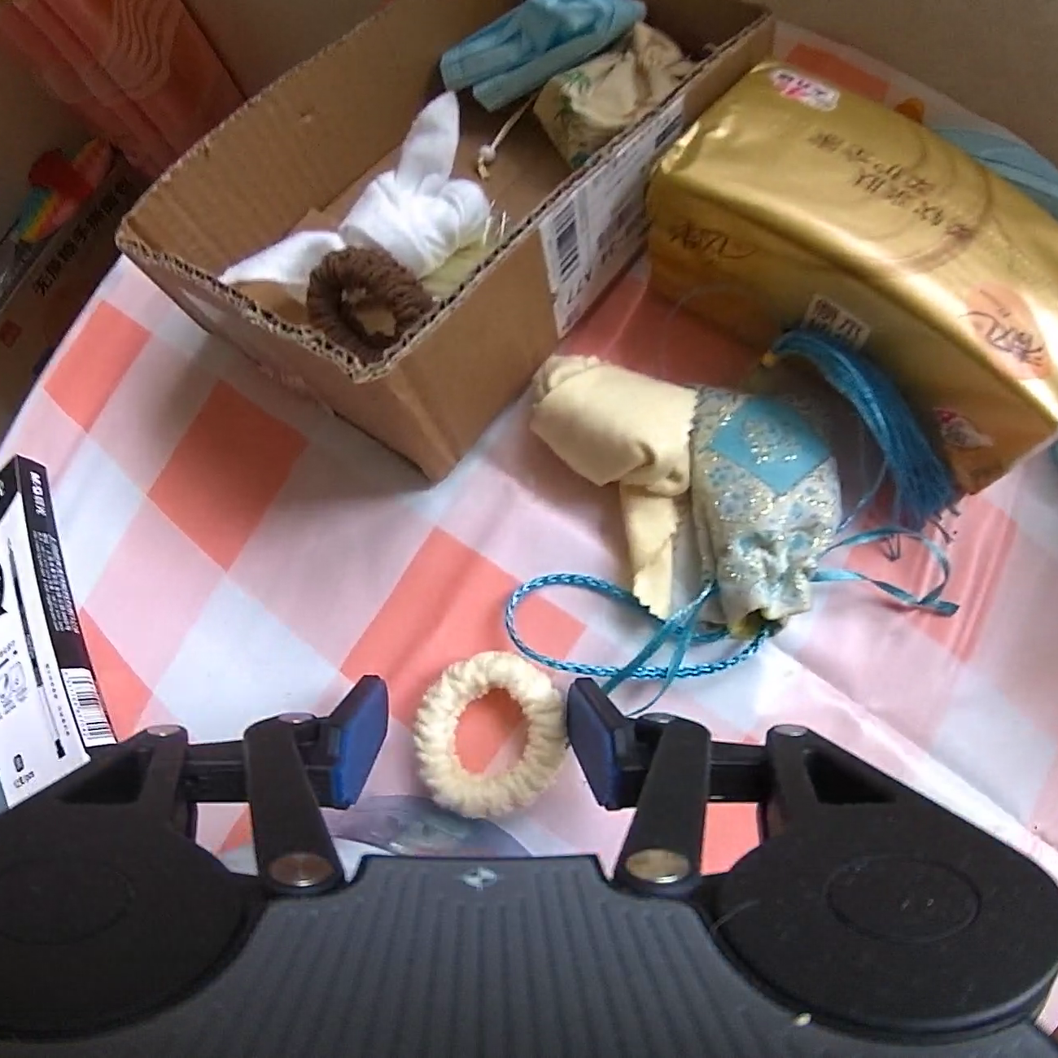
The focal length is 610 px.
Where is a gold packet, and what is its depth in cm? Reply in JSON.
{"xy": [804, 207], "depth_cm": 12.4}
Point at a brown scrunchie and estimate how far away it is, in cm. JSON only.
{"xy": [347, 277], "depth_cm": 17.3}
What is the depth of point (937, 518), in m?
0.155
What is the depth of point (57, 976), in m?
0.035
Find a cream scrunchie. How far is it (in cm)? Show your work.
Location: (474, 795)
Edge pixels: (476, 654), (506, 813)
Span in pixels = √((506 − 476)² + (813 − 654)²) = 162 px
True span ≈ 4.6 cm
Depth = focal length × true span / span in pixels = 610 × 4.6 / 162 = 17.3 cm
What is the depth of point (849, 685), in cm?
15.2
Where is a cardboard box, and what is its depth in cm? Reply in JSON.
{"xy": [334, 119], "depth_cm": 19.7}
